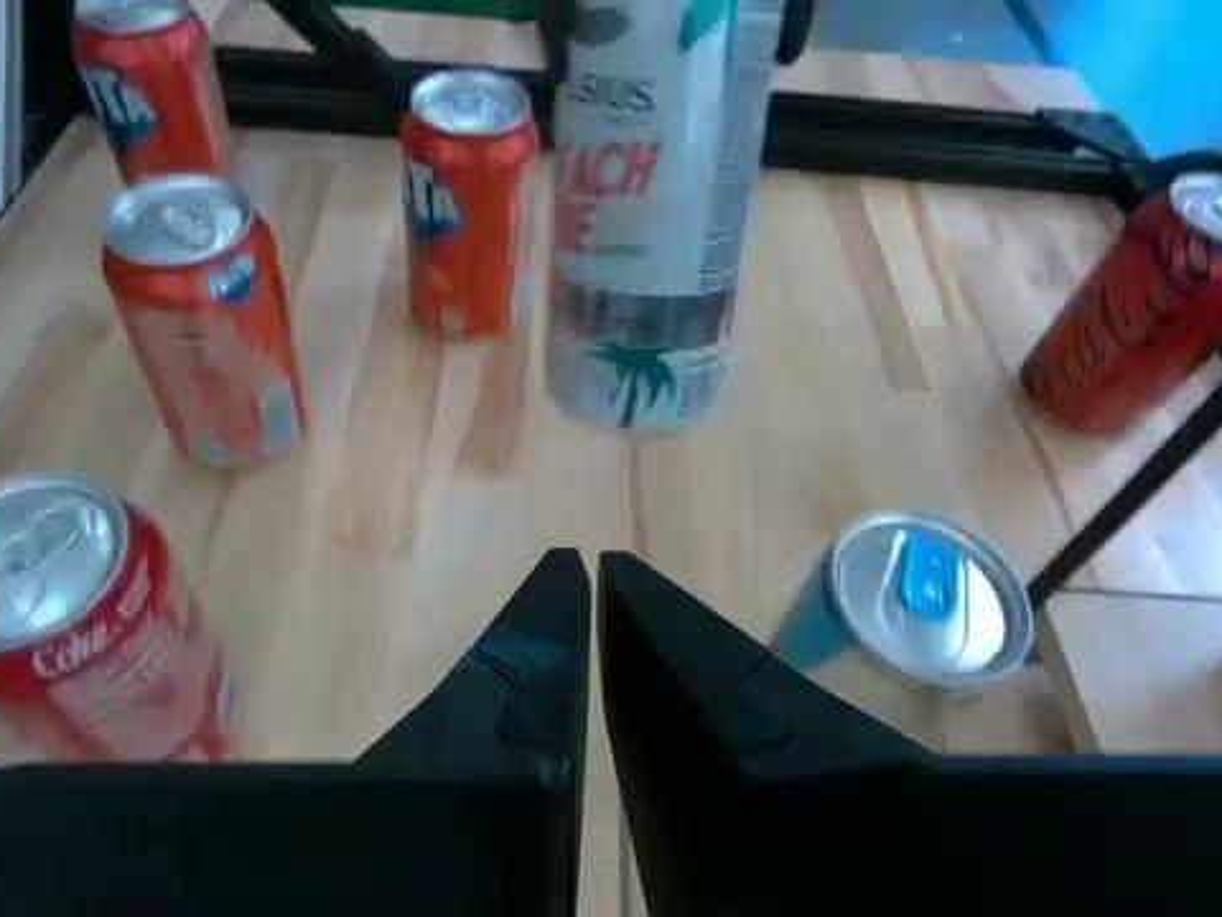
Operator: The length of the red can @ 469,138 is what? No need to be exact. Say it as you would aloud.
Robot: Thirteen centimetres
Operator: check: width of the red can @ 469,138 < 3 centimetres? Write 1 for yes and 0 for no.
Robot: 0
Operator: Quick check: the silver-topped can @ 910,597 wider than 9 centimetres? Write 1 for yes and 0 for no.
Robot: 0
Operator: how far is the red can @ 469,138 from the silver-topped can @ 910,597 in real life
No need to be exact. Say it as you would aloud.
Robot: Twenty-seven centimetres
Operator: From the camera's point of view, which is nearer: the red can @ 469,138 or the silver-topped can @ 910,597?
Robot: The silver-topped can
